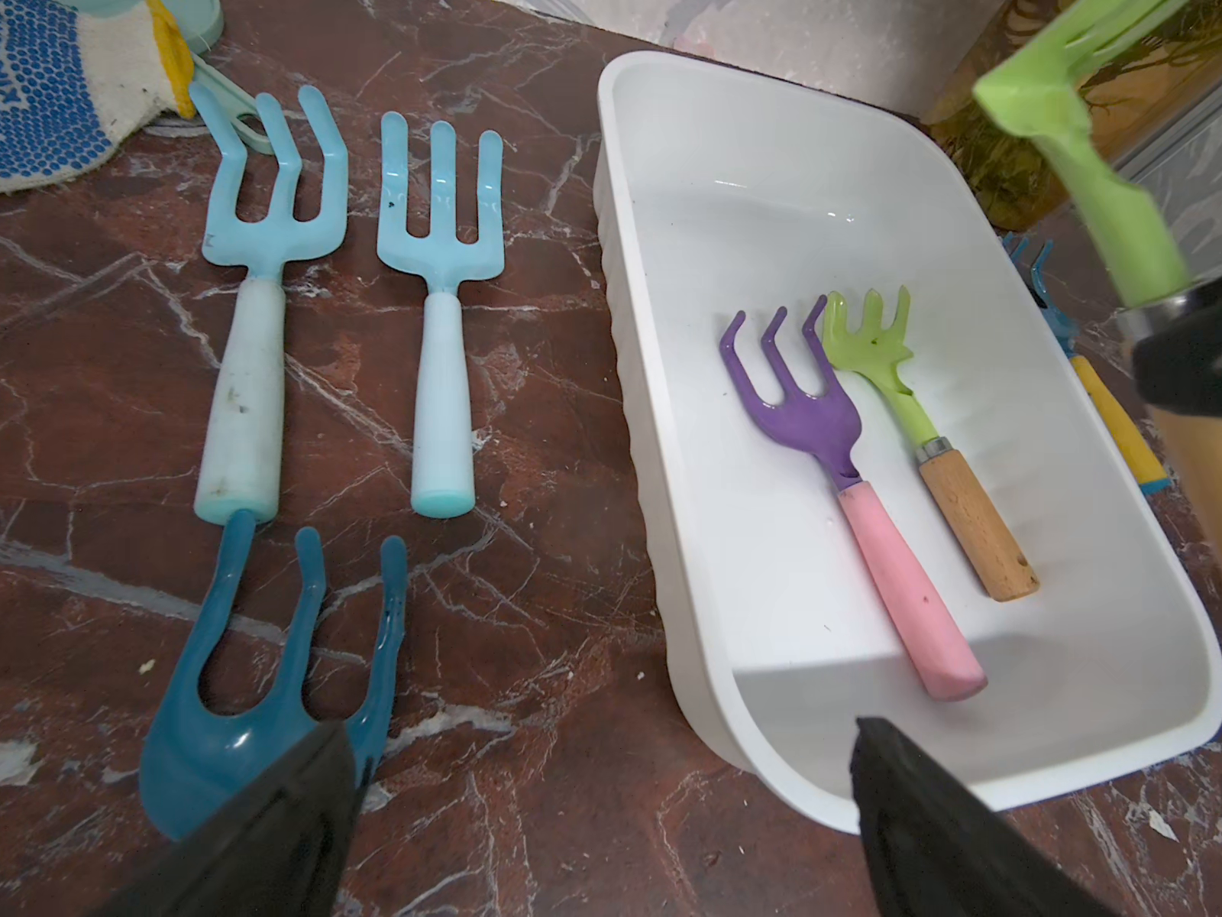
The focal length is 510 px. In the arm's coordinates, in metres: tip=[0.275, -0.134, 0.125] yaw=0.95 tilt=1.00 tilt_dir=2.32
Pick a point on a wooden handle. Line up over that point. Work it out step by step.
Wooden handle: at (981, 523)
Spot straight below the gripper: (512, 750)
Gap right in the image ≈ 0.243 m
Gap up in the image ≈ 0.102 m
Image right, in the arm's axes = (cos(yaw), sin(yaw)) = (cos(0.95), sin(0.95)) = (0.582, 0.813)
Image up, in the arm's axes = (-sin(yaw), cos(yaw)) = (-0.813, 0.582)
Move = gap right × image right + gap up × image up = 0.243 × (0.582, 0.813) + 0.102 × (-0.813, 0.582) = (0.059, 0.257) m
Goal = tip + move = (0.275, -0.134) + (0.059, 0.257) = (0.334, 0.123) m
Length of the move = √(0.059² + 0.257²) = 0.264 m
Lined up before moving (within 0.02 m)? 0.264 ≥ 0.02, so no
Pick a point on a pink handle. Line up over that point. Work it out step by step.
Pink handle: at (913, 592)
Spot straight below the gripper: (512, 750)
Gap right in the image ≈ 0.183 m
Gap up in the image ≈ 0.062 m
Image right, in the arm's axes = (cos(yaw), sin(yaw)) = (cos(0.95), sin(0.95)) = (0.582, 0.813)
Image up, in the arm's axes = (-sin(yaw), cos(yaw)) = (-0.813, 0.582)
Move = gap right × image right + gap up × image up = 0.183 × (0.582, 0.813) + 0.062 × (-0.813, 0.582) = (0.056, 0.185) m
Goal = tip + move = (0.275, -0.134) + (0.056, 0.185) = (0.331, 0.051) m
Length of the move = √(0.056² + 0.185²) = 0.193 m
Lined up before moving (within 0.02 m)? 0.193 ≥ 0.02, so no
